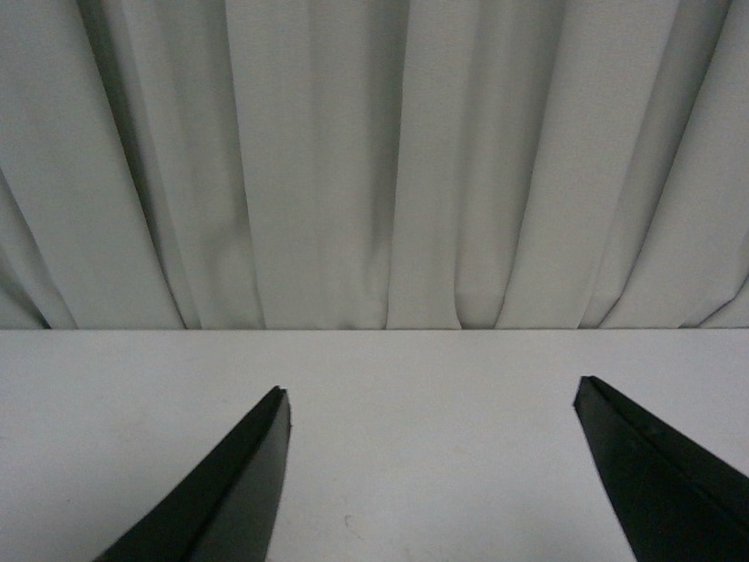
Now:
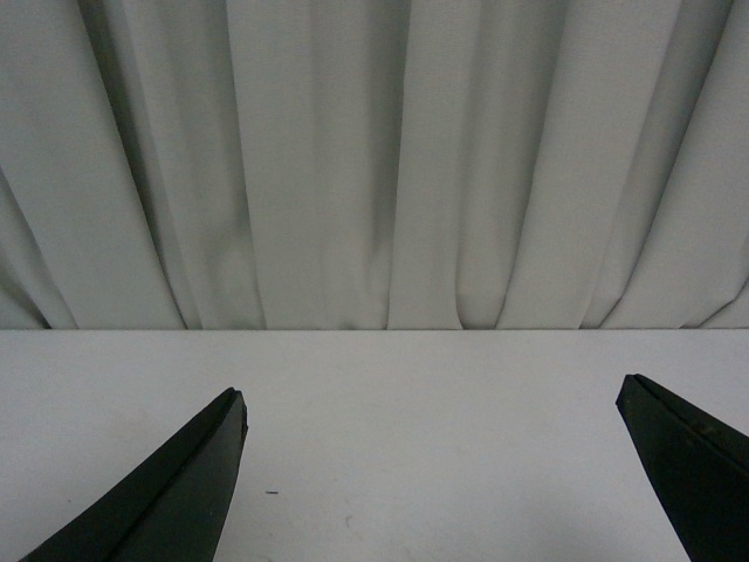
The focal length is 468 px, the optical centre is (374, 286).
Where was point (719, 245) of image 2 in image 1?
[717, 244]
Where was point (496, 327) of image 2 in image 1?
[495, 326]
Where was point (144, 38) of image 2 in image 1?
[143, 38]
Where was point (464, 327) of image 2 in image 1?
[462, 326]
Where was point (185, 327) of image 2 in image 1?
[184, 327]
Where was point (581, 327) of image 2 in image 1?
[579, 326]
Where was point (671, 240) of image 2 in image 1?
[669, 240]
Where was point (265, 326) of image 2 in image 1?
[264, 325]
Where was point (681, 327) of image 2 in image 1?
[680, 326]
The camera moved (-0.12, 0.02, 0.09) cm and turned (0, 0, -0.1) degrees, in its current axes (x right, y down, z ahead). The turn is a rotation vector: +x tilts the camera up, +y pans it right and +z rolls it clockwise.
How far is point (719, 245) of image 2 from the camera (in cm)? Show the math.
Match in image 1: (717, 244)
Lens distortion: small
Without the rotation = (717, 244) rotated by (0, 0, 0.1) degrees = (717, 245)
Disparity in x = 717 - 719 = -2 px, too small to triangulate
Estimated depth ≈ 48.9 cm
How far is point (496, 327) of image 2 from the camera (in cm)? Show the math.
Match in image 1: (495, 326)
Lens distortion: small
Without the rotation = (495, 326) rotated by (0, 0, 0.1) degrees = (495, 326)
Disparity in x = 495 - 496 = -1 px, too small to triangulate
Estimated depth ≈ 58.1 cm
